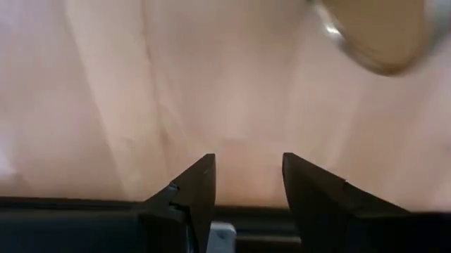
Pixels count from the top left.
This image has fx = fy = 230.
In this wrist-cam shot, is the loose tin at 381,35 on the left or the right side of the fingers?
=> I'm going with right.
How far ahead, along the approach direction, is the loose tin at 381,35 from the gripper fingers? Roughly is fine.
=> Still 2in.
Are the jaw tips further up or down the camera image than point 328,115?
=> In the camera image, the jaw tips appear further down.
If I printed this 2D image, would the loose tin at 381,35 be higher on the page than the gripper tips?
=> Yes.
